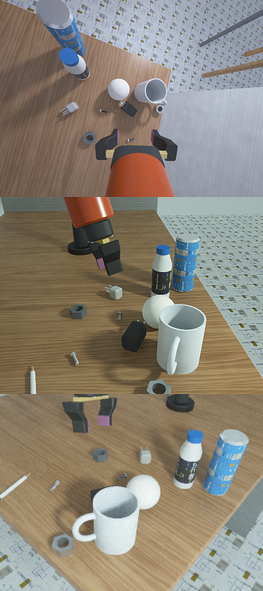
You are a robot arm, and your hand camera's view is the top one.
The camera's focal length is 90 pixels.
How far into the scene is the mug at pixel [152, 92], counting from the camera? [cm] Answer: 34.8 centimeters.
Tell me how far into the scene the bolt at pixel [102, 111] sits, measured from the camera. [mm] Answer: 300 millimeters.
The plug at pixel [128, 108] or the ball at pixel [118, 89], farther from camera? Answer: The plug.
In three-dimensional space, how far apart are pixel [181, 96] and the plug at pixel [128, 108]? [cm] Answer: 62.2 centimeters.
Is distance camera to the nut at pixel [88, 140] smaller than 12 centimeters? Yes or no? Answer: No.
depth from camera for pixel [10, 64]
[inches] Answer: 9.4 inches.
